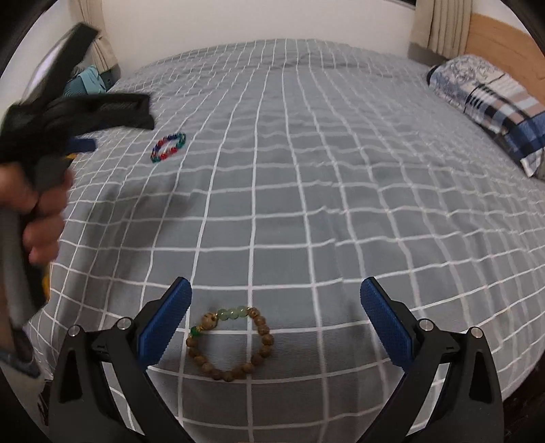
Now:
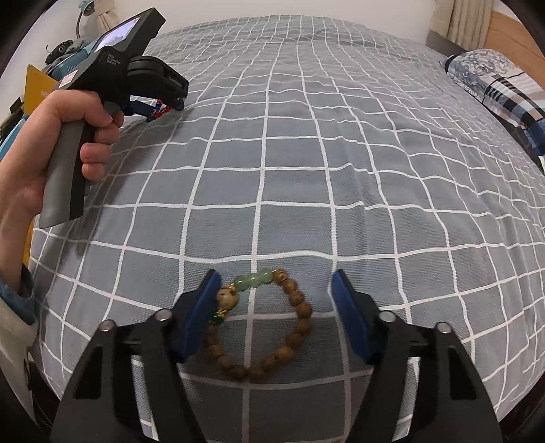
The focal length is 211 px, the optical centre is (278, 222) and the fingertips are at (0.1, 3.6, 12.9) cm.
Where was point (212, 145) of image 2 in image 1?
[211, 197]
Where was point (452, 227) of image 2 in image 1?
[416, 252]
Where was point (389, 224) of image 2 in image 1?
[356, 256]
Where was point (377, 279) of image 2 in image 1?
[346, 302]
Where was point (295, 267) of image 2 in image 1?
[280, 296]
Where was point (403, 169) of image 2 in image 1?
[373, 204]
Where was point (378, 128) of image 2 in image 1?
[352, 166]
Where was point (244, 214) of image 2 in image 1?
[241, 255]
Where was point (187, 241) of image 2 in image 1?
[195, 276]
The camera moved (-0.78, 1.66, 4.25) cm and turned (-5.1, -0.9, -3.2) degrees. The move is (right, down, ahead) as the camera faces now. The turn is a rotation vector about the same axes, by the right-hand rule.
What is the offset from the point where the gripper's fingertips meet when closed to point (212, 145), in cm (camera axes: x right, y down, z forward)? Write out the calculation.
Match in image 1: (211, 197)
Lens distortion: too large to triangulate
Estimated depth ≈ 17.3 cm
Right of the camera ≈ -5.9 cm
Down from the camera ≈ -6.8 cm
Offset = (right, down, depth) - fingertips = (-5.9, -6.8, 17.3) - (0.1, 3.6, 12.9) = (-6.0, -10.4, 4.4) cm
Between the fingers? no
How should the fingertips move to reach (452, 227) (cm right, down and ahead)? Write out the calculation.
Match in image 1: (416, 252)
Lens distortion: too large to triangulate
Estimated depth ≈ 12.8 cm
Right of the camera ≈ 14.2 cm
Down from the camera ≈ 0.4 cm
Offset = (right, down, depth) - fingertips = (14.2, 0.4, 12.8) - (0.1, 3.6, 12.9) = (14.1, -3.2, -0.1) cm
Between the fingers? no
